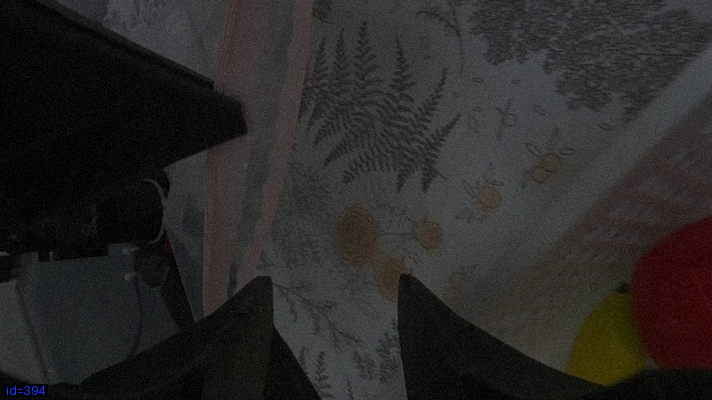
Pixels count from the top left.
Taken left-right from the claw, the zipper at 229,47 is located 0.036 m left.
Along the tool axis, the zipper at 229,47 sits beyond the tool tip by 0.070 m.
